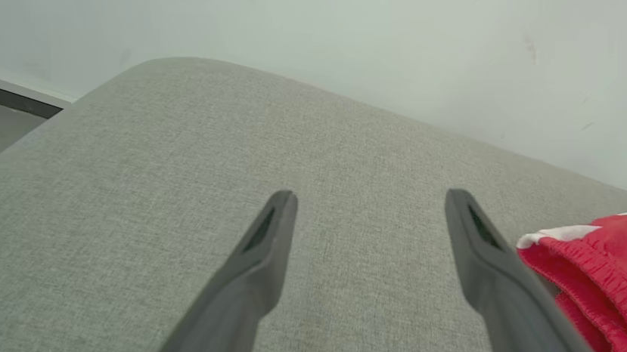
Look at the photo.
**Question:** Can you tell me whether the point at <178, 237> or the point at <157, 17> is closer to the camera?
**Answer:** The point at <178, 237>

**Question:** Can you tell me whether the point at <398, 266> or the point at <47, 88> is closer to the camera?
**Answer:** The point at <398, 266>

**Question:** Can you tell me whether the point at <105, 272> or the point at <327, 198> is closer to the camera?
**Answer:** The point at <105, 272>

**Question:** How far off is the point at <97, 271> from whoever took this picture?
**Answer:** 8.0 inches

